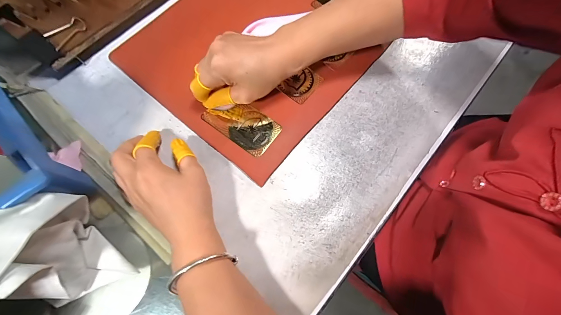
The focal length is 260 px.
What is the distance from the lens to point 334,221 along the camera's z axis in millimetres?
275

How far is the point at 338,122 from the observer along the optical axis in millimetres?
315

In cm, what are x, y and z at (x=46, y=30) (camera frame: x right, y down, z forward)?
(-25.4, -13.8, 28.1)

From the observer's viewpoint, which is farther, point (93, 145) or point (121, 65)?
point (121, 65)

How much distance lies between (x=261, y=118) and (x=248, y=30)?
4.37 inches

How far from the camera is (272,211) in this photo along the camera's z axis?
0.915 feet

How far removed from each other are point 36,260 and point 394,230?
39.6cm

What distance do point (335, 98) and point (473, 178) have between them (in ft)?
0.550

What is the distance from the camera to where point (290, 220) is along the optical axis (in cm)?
27.7

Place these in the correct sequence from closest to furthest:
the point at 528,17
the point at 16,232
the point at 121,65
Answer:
1. the point at 16,232
2. the point at 528,17
3. the point at 121,65

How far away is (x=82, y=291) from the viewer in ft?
0.814

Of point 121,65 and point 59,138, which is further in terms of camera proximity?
point 121,65

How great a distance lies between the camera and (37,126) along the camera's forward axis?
308 millimetres

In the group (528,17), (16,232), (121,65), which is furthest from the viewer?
(121,65)

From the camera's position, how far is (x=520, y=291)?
0.143m

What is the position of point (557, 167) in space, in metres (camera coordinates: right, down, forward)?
(0.177, 0.006, 0.166)

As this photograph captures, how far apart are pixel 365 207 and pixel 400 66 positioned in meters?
0.199

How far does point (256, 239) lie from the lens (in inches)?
10.60

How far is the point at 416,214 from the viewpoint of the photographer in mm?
358

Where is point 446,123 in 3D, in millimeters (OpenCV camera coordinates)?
(203, -42, 317)

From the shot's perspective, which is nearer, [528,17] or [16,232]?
[16,232]

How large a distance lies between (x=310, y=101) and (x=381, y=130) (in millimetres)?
93

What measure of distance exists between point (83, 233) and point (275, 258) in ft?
0.635
